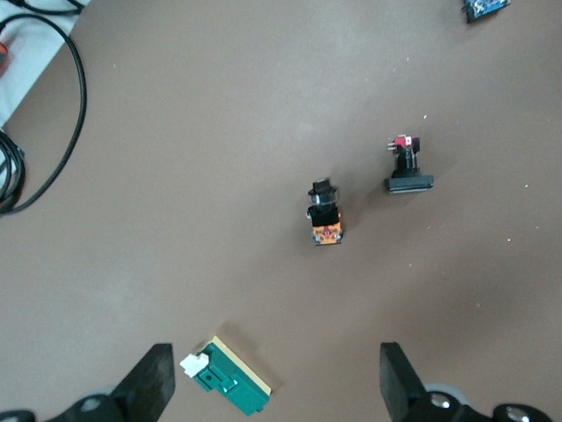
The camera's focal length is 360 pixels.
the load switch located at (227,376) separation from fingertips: 366 millimeters
